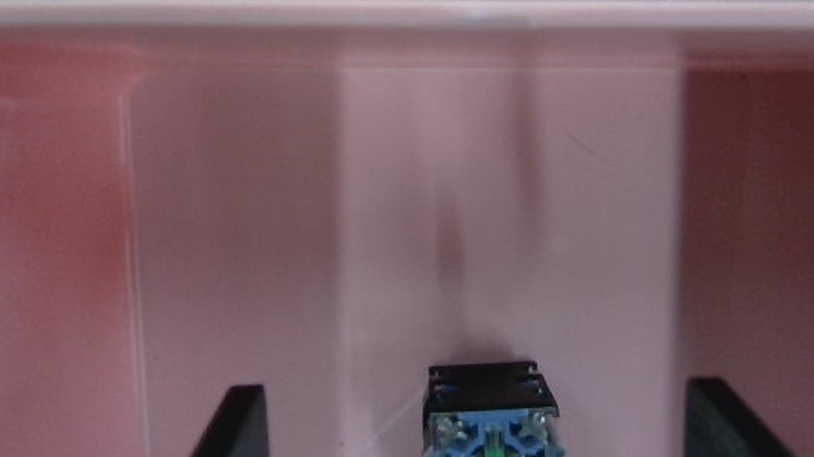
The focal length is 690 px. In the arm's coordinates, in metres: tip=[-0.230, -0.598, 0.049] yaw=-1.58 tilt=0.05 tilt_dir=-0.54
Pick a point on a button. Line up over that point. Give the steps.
Button: pixel (490, 444)
Where the gripper would land: (459, 340)
Error right in the image ≈ 0.006 m
Error up in the image ≈ -0.018 m
Image right, in the arm's axes = (cos(yaw), sin(yaw)) = (cos(-1.58), sin(-1.58)) = (-0.009, -1.000)
Image up, in the arm's axes = (-sin(yaw), cos(yaw)) = (1.000, -0.009)
Move = error right * image right + error up * image up = 0.006 * (-0.009, -1.000) + (-0.018) * (1.000, -0.009) = (-0.018, -0.006) m
Target = tip + move = (-0.230, -0.598) + (-0.018, -0.006) = (-0.248, -0.604) m
Distance to move = sqrt((-0.018)^2 + (-0.006)^2) = 0.019 m
Lined up to begin with (within 0.02 m)? 0.019 < 0.02, so yes
